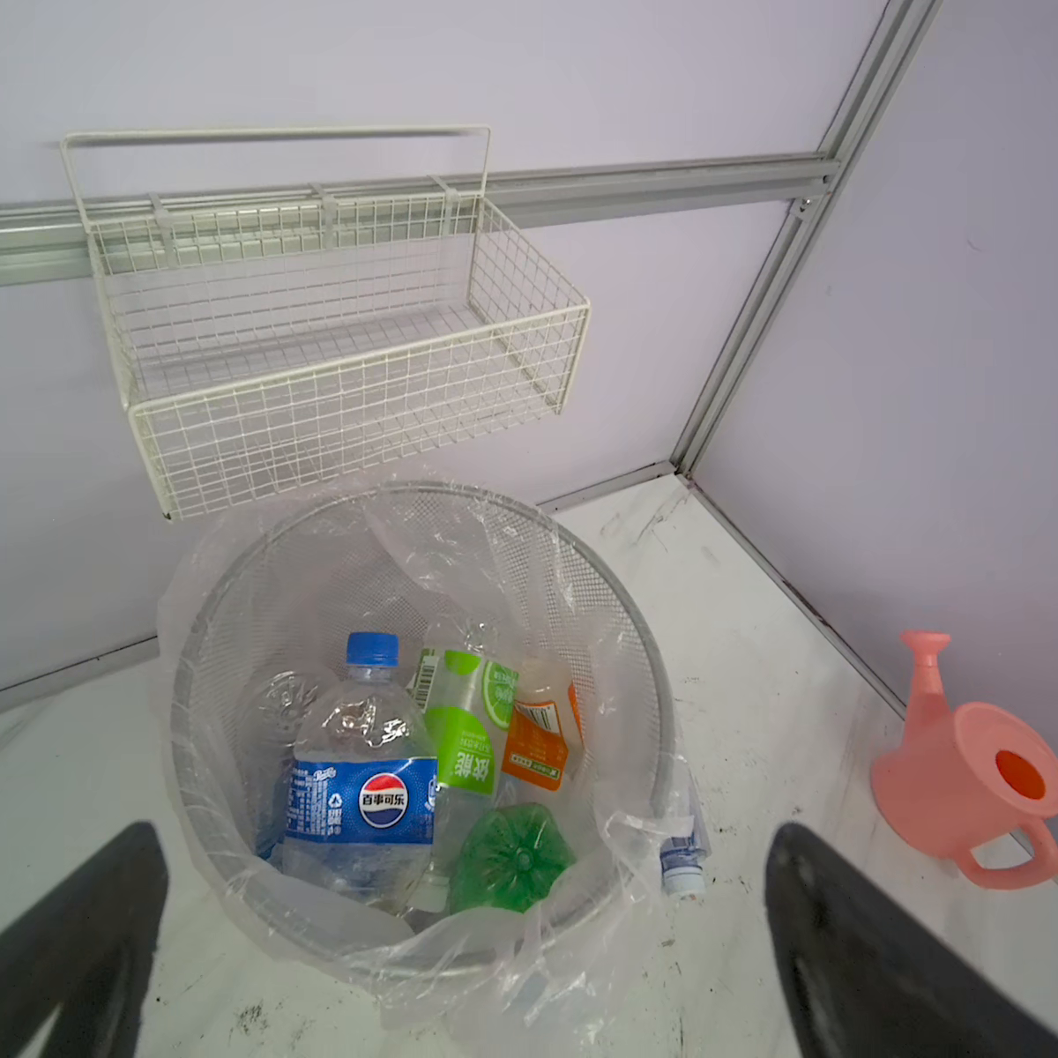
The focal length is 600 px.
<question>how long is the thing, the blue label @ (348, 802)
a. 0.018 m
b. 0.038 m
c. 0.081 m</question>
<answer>c</answer>
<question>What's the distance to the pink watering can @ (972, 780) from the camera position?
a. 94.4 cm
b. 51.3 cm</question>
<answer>b</answer>
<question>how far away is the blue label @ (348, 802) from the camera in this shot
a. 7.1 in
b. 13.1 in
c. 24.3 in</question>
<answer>b</answer>
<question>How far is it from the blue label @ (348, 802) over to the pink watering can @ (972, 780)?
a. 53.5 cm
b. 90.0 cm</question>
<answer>a</answer>
